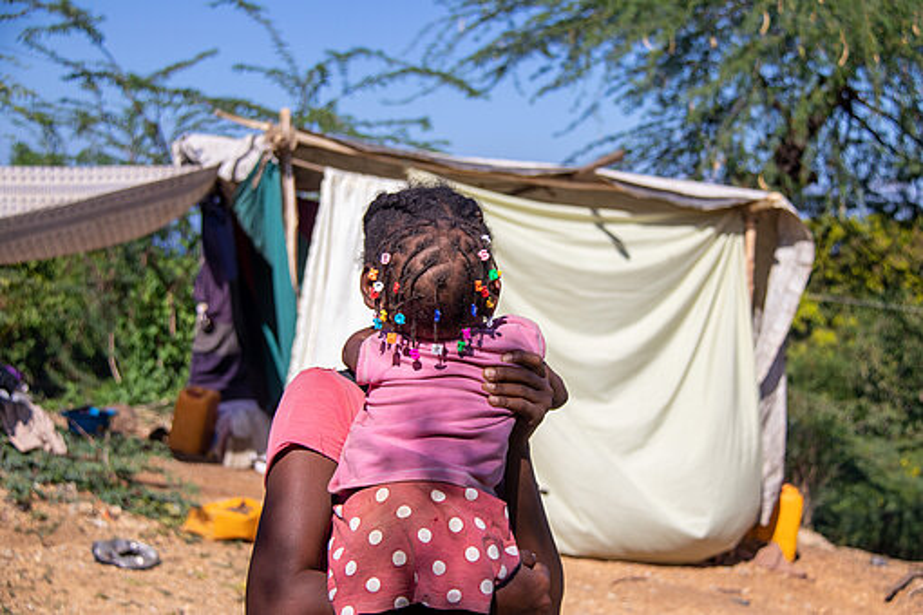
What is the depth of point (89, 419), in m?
6.375
